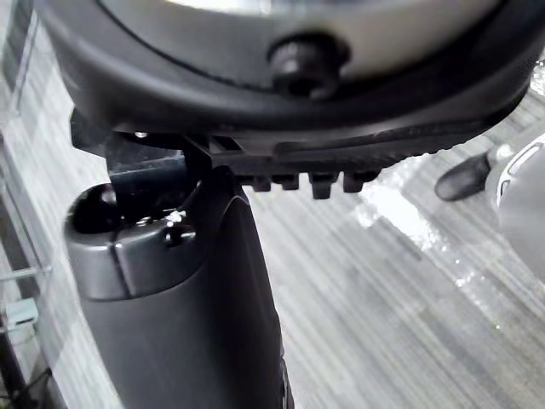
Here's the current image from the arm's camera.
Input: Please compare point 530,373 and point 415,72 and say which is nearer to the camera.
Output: Point 415,72
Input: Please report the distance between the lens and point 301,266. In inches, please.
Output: Approx. 30.0 inches
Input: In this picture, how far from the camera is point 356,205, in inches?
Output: Approx. 25.5 inches
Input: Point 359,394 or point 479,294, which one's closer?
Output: Point 479,294
